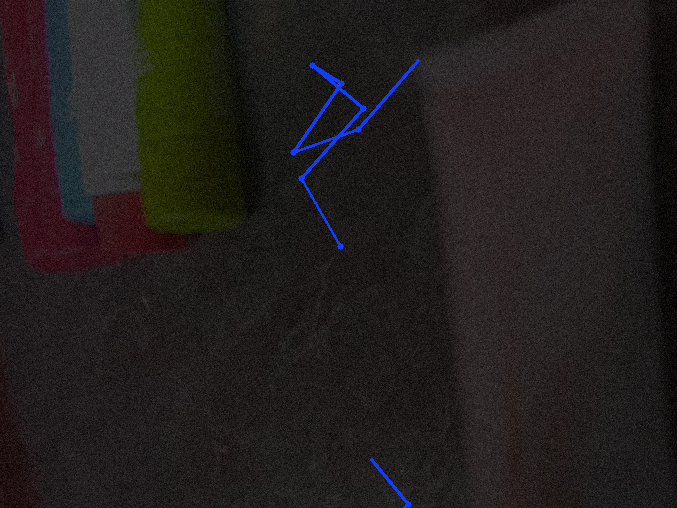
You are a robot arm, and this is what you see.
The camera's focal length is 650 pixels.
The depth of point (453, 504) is 165 millimeters.
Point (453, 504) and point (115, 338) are 225 millimeters apart.
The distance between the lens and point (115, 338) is 348 millimeters.
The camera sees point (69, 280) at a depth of 390 millimeters.
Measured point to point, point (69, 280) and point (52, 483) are 153 millimeters apart.
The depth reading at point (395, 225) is 173 millimeters.
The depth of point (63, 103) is 278 millimeters.
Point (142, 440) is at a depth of 337 millimeters.
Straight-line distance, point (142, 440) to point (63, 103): 145 millimeters.
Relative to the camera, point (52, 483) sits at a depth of 470 millimeters.
